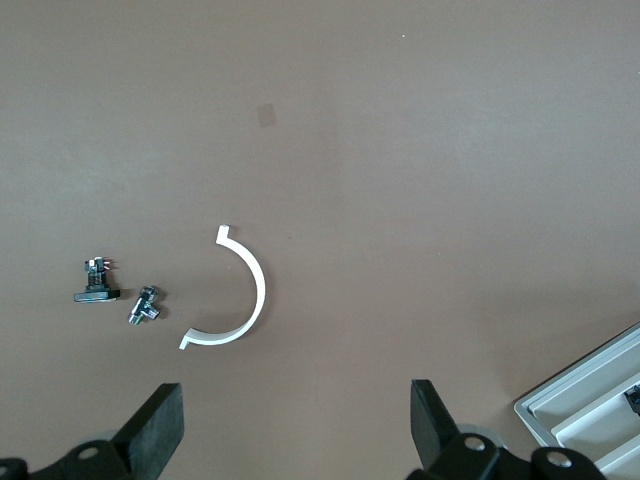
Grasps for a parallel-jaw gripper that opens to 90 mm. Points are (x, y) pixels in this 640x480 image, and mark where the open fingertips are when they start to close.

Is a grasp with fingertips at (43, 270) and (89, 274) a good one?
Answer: No

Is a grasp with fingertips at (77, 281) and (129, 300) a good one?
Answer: Yes

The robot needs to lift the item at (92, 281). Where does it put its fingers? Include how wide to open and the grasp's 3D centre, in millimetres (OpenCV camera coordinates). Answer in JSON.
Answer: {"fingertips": [[73, 285], [127, 293]], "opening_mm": 84, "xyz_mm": [-332, 67, 575]}

